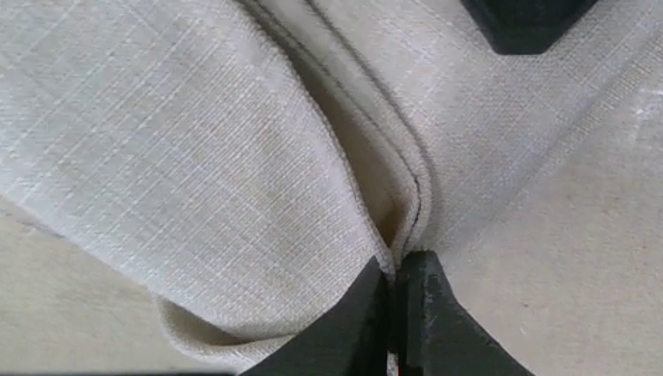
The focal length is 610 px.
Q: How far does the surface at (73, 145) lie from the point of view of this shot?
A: Maybe 150 millimetres.
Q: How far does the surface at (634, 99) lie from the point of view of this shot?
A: Maybe 133 millimetres.
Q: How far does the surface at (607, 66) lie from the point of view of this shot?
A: Maybe 129 millimetres.
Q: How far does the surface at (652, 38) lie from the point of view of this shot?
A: Maybe 125 millimetres.
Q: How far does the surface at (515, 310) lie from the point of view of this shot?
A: Maybe 170 millimetres.
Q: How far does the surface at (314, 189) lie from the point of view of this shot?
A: Maybe 148 millimetres.
